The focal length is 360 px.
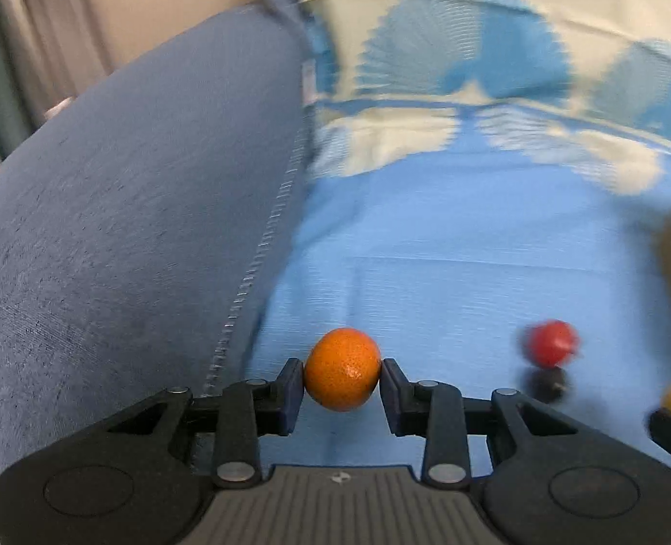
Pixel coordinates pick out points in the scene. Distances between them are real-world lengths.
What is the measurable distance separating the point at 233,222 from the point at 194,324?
72mm

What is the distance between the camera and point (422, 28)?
337mm

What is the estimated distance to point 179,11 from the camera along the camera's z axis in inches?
20.02

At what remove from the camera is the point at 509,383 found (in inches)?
8.09

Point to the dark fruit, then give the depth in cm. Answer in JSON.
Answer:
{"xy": [547, 383], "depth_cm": 18.6}

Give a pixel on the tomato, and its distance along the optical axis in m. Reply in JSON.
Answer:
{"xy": [550, 342], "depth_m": 0.197}

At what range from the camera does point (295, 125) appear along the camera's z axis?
32.8 centimetres

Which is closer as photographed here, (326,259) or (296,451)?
(296,451)

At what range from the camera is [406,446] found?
192 mm

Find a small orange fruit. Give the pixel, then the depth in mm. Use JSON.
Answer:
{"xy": [343, 369], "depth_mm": 137}

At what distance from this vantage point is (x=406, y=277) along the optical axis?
26.8 centimetres

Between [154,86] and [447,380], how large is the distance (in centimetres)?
27.5

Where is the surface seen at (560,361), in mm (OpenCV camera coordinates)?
(145, 57, 195)

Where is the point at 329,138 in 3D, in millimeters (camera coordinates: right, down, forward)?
(-8, -166, 424)

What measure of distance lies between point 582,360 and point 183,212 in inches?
10.66

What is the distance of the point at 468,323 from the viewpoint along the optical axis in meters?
0.236

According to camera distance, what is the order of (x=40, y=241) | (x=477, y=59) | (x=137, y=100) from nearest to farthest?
1. (x=40, y=241)
2. (x=137, y=100)
3. (x=477, y=59)

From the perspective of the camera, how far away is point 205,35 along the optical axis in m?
0.280

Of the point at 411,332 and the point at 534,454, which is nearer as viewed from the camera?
the point at 534,454

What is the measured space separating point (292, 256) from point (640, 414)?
1.006 ft
